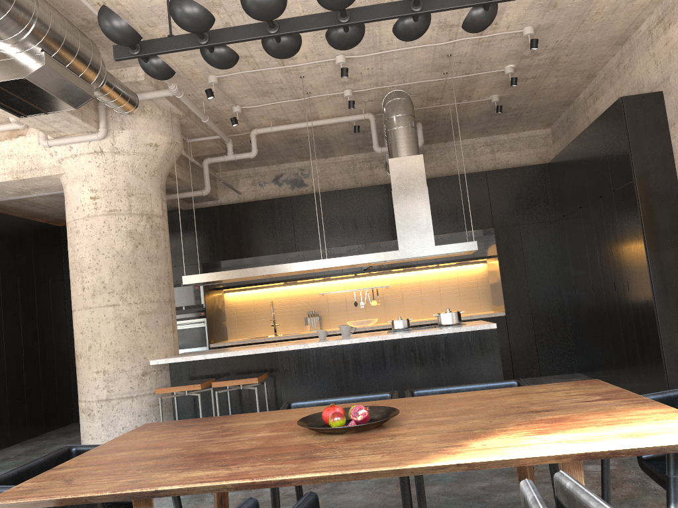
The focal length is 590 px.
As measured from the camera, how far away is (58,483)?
2076 millimetres

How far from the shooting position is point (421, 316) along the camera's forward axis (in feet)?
31.2

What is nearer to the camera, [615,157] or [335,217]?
[615,157]

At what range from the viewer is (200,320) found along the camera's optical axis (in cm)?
880

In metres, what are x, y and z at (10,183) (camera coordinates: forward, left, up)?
(6.44, 3.60, 0.77)

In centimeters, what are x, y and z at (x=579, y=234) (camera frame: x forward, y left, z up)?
(749, -307, 25)

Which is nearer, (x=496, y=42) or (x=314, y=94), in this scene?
(x=496, y=42)

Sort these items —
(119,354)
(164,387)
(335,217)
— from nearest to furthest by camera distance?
1. (164,387)
2. (119,354)
3. (335,217)

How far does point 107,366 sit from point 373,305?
15.2 ft

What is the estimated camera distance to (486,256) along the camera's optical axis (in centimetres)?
908

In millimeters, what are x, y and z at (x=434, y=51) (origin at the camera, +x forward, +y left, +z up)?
(6080, -984, 2101)

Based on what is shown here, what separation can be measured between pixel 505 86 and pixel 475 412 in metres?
5.80

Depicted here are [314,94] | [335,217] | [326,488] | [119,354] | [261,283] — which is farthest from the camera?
[261,283]

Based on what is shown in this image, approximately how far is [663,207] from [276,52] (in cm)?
448

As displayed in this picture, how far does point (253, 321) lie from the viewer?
9746 mm

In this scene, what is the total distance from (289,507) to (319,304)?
19.2ft

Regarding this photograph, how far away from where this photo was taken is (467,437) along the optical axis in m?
2.07

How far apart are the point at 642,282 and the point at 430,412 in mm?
4106

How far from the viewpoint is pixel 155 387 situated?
6141mm

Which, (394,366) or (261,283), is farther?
(261,283)

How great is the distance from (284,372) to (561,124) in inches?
234

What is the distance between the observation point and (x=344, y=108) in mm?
7530

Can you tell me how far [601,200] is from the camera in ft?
21.6
